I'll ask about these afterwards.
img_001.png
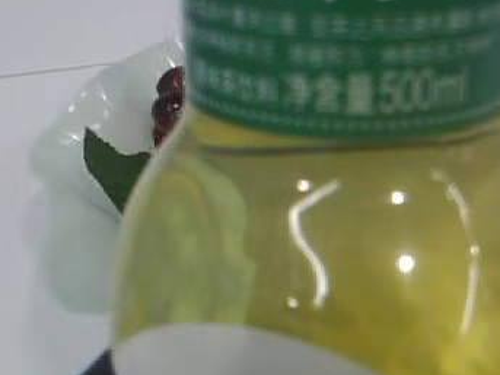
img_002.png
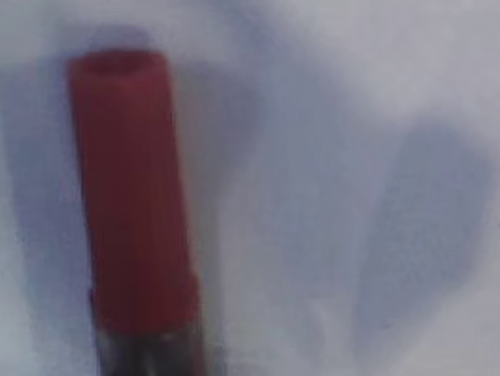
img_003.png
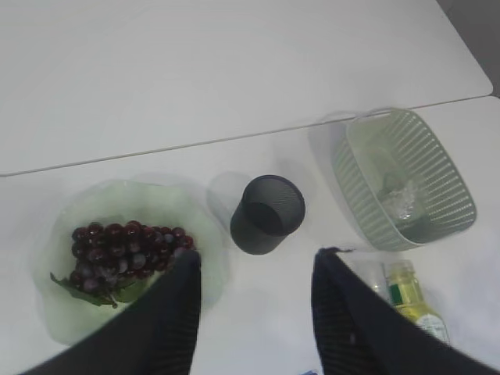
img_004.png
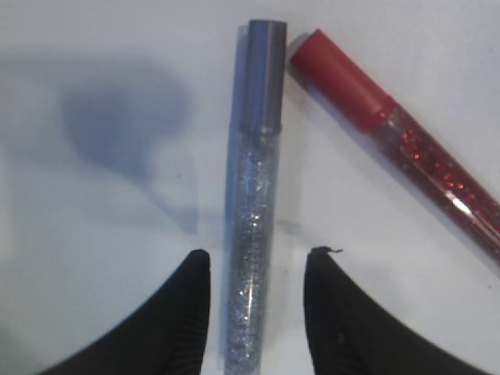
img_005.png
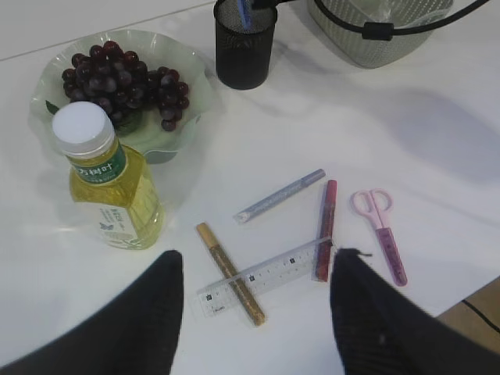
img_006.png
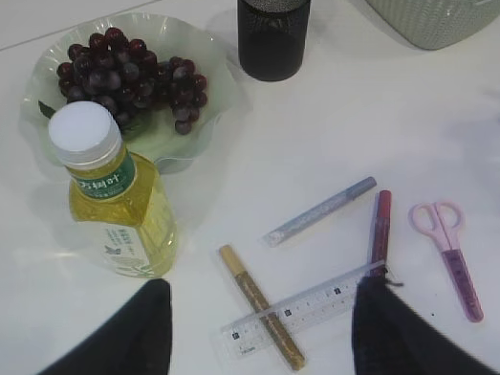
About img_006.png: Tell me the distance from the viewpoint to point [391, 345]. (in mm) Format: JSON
{"value_mm": 91}
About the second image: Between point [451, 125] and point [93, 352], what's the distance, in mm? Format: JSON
{"value_mm": 56}
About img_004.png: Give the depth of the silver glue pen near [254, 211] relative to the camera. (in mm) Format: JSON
{"value_mm": 128}
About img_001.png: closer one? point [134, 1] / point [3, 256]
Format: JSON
{"value": "point [3, 256]"}
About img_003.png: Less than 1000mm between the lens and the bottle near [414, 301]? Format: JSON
{"value": true}
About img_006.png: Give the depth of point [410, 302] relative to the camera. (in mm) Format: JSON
{"value_mm": 438}
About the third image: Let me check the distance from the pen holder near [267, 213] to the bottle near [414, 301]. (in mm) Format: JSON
{"value_mm": 233}
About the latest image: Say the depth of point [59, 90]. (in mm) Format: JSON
{"value_mm": 500}
